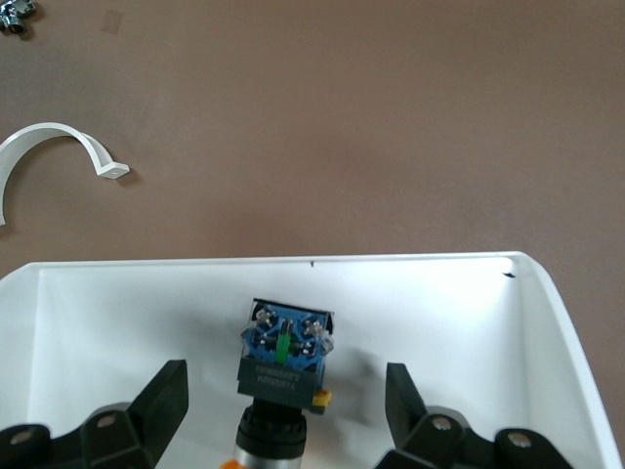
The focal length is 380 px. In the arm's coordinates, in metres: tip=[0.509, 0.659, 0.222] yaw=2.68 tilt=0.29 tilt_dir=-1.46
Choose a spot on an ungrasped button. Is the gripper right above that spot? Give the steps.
Ungrasped button: pixel (284, 362)
Spot straight below the gripper: (290, 373)
Gap right in the image ≈ -0.001 m
Gap up in the image ≈ 0.006 m
Image right, in the arm's axes = (cos(yaw), sin(yaw)) = (cos(2.68), sin(2.68)) = (-0.895, 0.445)
Image up, in the arm's axes = (-sin(yaw), cos(yaw)) = (-0.445, -0.895)
Move = gap right × image right + gap up × image up = -0.001 × (-0.895, 0.445) + 0.006 × (-0.445, -0.895) = (-0.002, -0.006) m
Goal = tip + move = (0.509, 0.659) + (-0.002, -0.006) = (0.507, 0.653) m
Length of the move = √((-0.002)² + (-0.006)²) = 0.006 m
Lined up (within 0.02 m)? 0.006 < 0.02, so yes
